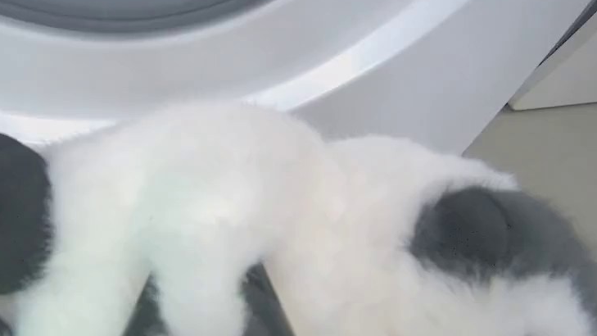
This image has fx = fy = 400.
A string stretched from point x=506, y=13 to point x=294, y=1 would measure 14.4 cm.
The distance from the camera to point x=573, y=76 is 73.0 cm.
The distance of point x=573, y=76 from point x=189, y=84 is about 67.7 cm.
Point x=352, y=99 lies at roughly 32.2 cm from the camera.
